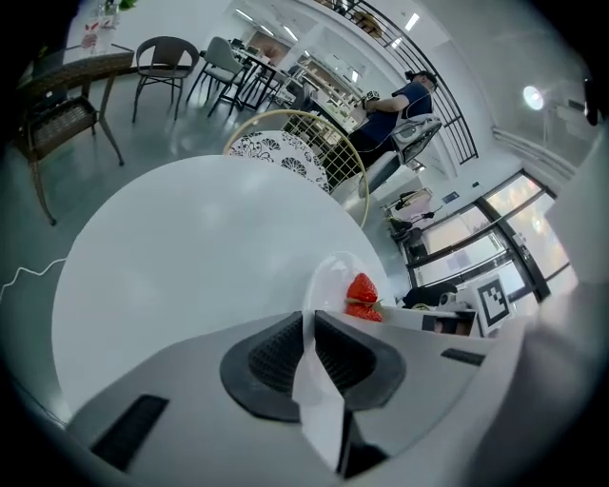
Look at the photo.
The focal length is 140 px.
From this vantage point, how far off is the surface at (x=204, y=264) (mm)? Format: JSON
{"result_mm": 107}
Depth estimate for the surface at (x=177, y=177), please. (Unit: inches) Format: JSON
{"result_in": 4.3}
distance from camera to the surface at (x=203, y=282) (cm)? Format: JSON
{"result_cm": 10.2}
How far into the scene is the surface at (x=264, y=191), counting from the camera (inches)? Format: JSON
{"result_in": 7.3}
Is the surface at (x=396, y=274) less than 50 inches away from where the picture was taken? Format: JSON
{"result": false}
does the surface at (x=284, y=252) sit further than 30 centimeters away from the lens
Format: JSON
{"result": false}
